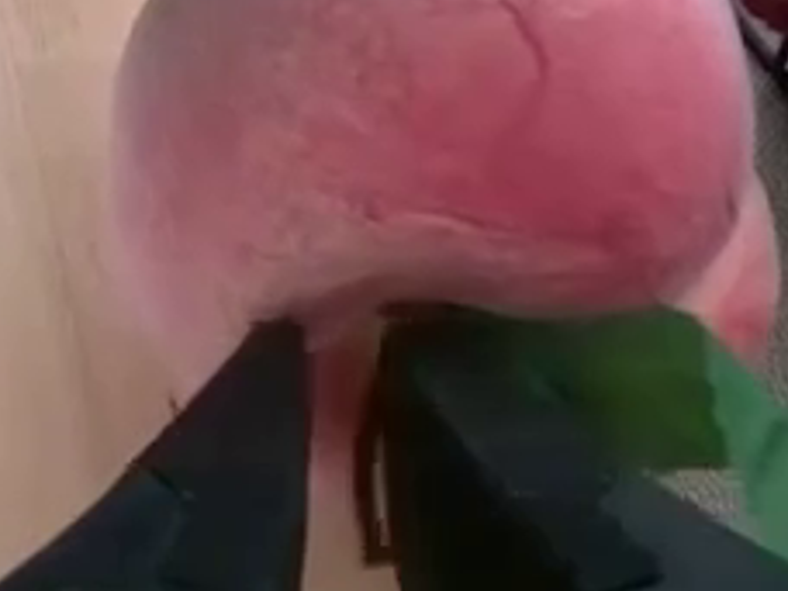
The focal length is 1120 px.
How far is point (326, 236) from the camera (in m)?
0.091
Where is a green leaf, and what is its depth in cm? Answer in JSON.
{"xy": [692, 444], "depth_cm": 8.8}
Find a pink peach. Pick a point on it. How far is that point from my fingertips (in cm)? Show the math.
Where the fingertips would meet: pixel (352, 392), depth ~ 10.9 cm
Pink peach: pixel (433, 98), depth ~ 8.8 cm
Forward = object depth - fingertip depth = 8.8 - 10.9 = -2.1 cm
Right of the fingertips ~ 0.4 cm
Down from the fingertips ~ -2.7 cm
Total distance = sqrt(forward**2 + right**2 + down**2) = sqrt((-2.1)**2 + 0.4**2 + (-2.7)**2) = 3.4 cm
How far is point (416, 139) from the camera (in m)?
0.089
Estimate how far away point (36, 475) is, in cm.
14.0
